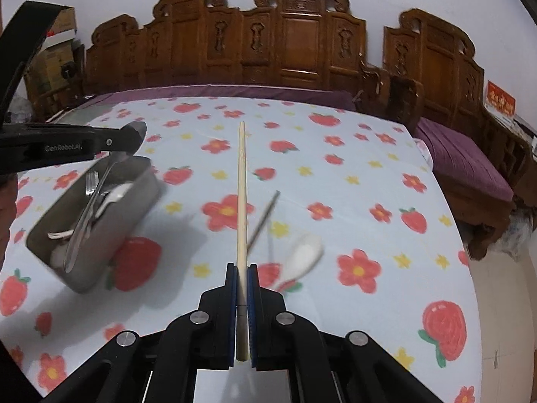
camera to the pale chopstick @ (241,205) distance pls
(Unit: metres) 0.153 meters.
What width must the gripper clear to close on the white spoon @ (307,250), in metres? 0.030 meters.
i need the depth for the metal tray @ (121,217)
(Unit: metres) 0.265 meters.
